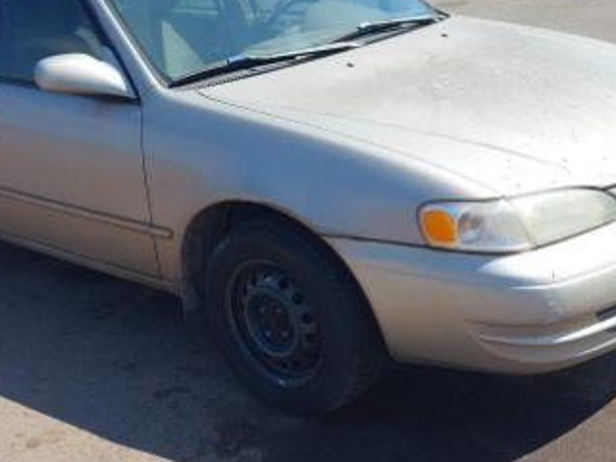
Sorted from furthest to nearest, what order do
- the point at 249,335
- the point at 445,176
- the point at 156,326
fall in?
1. the point at 156,326
2. the point at 249,335
3. the point at 445,176

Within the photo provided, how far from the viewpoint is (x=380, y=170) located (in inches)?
120

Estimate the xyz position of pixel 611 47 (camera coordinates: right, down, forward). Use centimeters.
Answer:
(119, -73, 416)

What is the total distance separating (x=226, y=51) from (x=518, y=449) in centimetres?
175

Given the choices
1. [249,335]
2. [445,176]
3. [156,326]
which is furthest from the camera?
[156,326]

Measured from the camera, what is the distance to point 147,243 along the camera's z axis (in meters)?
3.77

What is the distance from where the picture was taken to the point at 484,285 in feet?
9.56

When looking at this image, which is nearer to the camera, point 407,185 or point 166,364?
point 407,185

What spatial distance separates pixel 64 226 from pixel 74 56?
0.76m

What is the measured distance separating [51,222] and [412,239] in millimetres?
1788

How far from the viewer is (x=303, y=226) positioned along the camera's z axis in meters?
3.28

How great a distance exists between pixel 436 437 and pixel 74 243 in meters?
1.67

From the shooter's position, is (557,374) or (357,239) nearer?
(357,239)

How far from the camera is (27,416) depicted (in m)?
3.69

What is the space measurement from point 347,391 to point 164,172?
984 millimetres

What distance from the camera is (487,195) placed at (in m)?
2.92

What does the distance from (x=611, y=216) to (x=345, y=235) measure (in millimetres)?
764

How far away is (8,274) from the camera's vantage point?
5.07 m

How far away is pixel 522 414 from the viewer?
138 inches

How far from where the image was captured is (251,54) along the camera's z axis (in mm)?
3805

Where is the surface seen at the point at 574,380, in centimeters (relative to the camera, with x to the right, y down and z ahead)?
(93, 52, 370)

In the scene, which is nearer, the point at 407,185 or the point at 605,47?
the point at 407,185

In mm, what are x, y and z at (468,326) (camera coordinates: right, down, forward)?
(456, 272, 2986)
